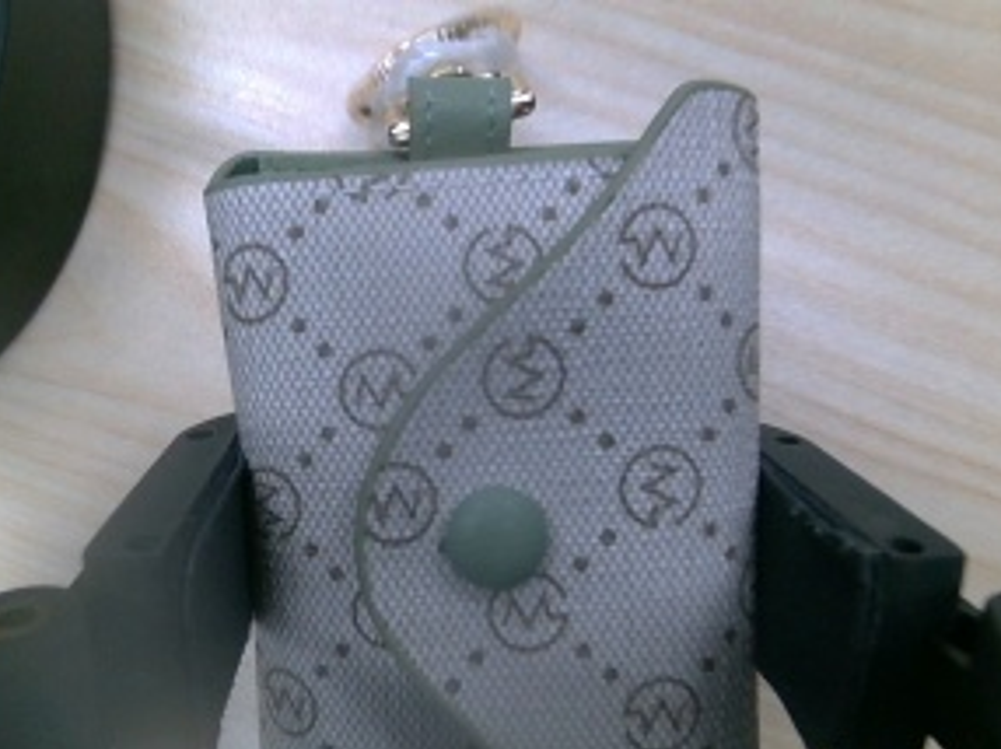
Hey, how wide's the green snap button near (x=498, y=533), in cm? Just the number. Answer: 1.1
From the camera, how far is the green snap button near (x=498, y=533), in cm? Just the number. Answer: 7.8
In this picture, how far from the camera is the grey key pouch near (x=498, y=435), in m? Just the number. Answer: 0.078
